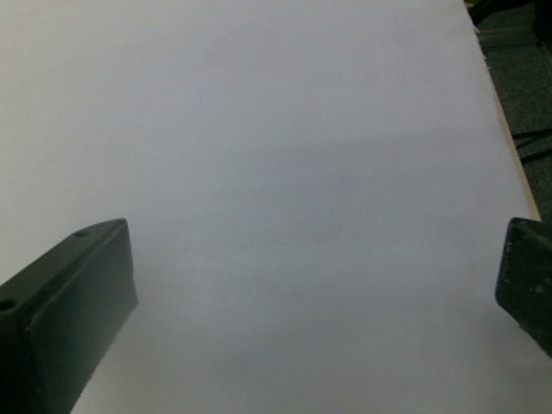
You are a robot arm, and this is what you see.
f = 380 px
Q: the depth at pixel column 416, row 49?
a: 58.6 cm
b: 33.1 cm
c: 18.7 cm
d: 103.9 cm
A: c
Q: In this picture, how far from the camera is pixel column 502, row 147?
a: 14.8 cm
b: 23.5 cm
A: a
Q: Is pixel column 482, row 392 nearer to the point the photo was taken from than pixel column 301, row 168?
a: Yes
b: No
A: a
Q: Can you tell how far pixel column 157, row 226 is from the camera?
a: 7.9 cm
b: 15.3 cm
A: b
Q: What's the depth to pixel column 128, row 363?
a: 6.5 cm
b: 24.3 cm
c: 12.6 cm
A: c
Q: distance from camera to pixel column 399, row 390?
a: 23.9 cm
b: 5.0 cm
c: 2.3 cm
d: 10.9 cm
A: d
